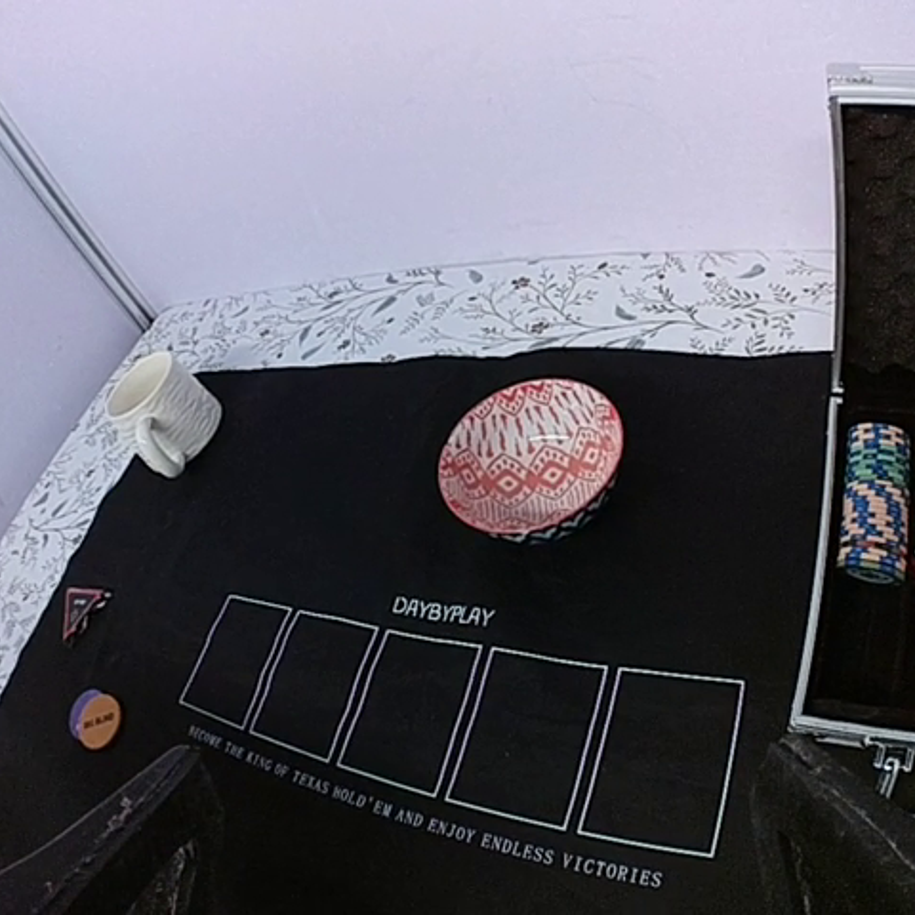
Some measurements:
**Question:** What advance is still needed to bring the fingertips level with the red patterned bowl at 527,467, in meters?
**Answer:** About 0.33m.

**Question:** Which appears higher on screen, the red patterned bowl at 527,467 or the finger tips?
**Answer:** The red patterned bowl at 527,467.

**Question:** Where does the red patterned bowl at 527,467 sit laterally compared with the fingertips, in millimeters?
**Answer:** 33mm to the right.

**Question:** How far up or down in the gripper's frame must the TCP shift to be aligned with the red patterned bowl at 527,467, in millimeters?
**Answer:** 109mm down.

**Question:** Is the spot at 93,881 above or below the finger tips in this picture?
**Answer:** Below.

